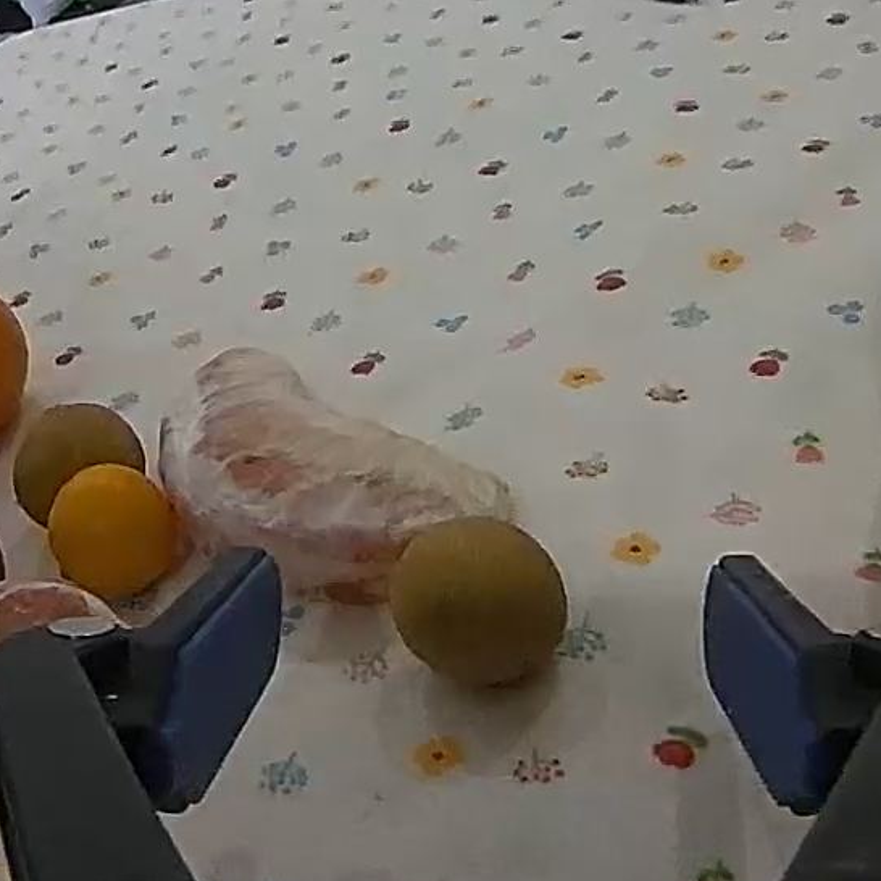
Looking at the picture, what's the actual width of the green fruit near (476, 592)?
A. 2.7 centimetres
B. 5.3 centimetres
A
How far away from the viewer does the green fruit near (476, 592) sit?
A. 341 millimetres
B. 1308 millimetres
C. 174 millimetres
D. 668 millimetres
C
